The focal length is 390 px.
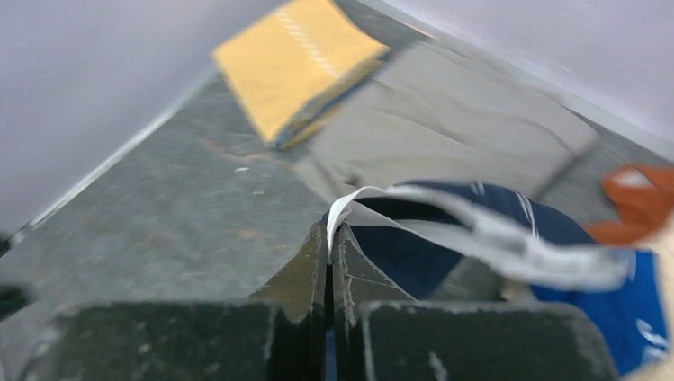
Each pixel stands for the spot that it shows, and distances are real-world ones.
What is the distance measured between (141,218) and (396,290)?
0.53 m

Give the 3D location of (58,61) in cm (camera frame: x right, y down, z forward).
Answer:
(-38.7, -17.9, 53.2)

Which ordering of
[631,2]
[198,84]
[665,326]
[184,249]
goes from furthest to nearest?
[198,84], [184,249], [631,2], [665,326]

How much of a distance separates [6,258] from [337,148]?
0.52m

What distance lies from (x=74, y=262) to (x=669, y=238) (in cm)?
66.5

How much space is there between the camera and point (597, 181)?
1.314 feet

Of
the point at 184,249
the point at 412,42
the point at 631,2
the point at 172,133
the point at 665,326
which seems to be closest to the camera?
the point at 665,326

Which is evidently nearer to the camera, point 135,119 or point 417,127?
point 417,127

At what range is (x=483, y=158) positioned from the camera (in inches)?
15.86

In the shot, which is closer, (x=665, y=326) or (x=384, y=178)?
(x=665, y=326)

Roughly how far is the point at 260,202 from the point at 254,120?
0.12m

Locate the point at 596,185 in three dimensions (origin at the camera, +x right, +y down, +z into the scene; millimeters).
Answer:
(267, -5, 399)

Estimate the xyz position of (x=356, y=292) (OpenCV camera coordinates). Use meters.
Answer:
(0.004, 0.021, 0.081)

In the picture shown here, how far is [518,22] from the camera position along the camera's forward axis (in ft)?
1.44

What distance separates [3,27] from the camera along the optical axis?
0.47m

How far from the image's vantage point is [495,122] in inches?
16.62

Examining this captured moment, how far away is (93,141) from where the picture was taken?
630 mm

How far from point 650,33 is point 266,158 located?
424mm

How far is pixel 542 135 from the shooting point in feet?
1.31

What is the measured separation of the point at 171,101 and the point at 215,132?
0.12m

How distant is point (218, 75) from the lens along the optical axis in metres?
0.63

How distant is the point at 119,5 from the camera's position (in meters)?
0.54

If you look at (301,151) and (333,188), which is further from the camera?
(301,151)
